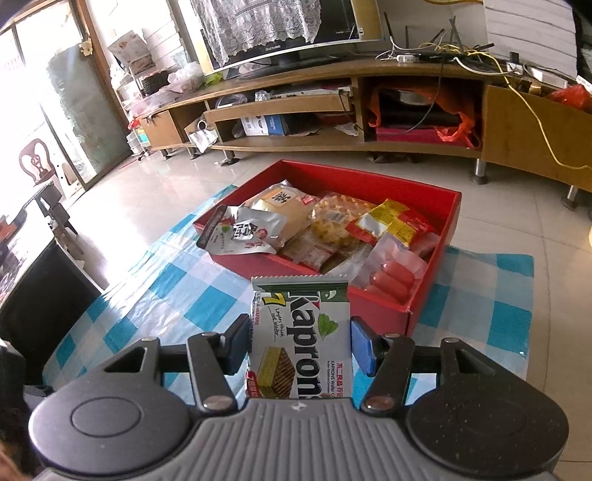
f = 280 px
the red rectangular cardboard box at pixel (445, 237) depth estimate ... 9.2 in
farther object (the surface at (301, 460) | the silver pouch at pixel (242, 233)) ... The silver pouch at pixel (242, 233)
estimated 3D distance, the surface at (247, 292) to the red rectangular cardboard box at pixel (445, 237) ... 9.2 in
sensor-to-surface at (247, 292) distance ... 13.1 in
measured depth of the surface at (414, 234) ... 11.1 in
